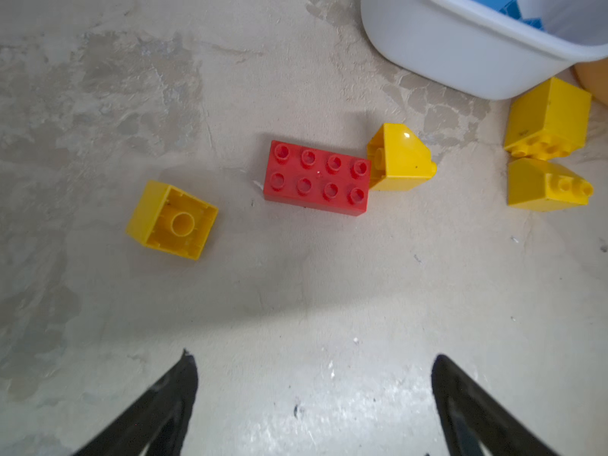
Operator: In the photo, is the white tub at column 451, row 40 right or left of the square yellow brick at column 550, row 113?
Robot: left
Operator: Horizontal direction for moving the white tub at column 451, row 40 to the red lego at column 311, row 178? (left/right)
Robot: left
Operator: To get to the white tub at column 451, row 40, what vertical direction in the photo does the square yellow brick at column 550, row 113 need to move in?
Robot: up
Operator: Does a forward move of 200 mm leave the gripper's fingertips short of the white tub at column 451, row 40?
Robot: No.
